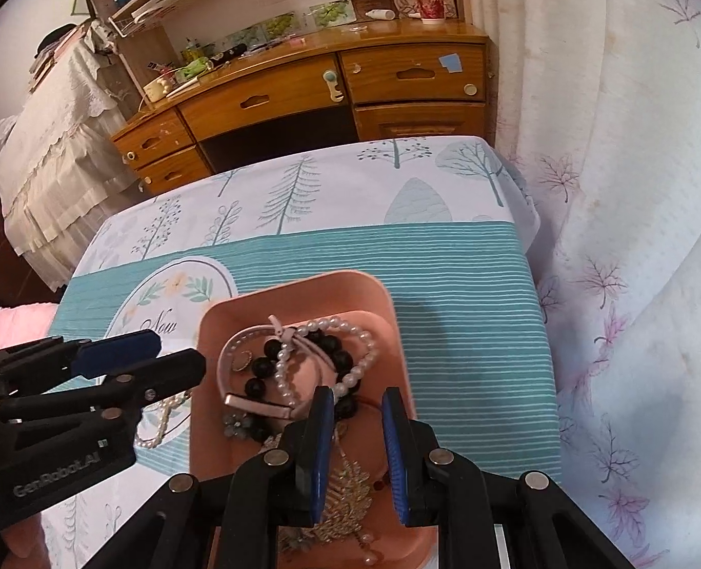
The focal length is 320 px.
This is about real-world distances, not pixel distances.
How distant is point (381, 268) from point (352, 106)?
65.2 cm

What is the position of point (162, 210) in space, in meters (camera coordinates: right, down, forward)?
(-0.283, -0.119, 0.408)

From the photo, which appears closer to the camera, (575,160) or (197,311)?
(197,311)

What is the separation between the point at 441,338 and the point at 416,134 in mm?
714

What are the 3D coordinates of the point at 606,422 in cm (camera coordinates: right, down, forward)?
(25.0, 12.4, 20.6)

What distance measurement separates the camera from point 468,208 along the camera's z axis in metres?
0.27

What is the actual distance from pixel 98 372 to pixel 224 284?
16.1cm

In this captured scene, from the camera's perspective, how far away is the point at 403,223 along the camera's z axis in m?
0.27

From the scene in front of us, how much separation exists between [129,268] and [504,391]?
442 mm

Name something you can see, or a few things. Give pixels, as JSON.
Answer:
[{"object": "tray", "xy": [392, 329]}]

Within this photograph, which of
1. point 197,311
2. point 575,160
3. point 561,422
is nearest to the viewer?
point 197,311

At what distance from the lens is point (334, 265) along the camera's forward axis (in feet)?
0.85

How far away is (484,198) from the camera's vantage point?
27.0 cm

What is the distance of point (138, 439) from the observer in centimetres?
20.1

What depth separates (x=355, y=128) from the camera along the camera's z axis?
777 mm

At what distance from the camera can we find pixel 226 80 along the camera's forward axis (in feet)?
2.17

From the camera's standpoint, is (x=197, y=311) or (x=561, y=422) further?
(x=561, y=422)

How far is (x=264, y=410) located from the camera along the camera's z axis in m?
0.16
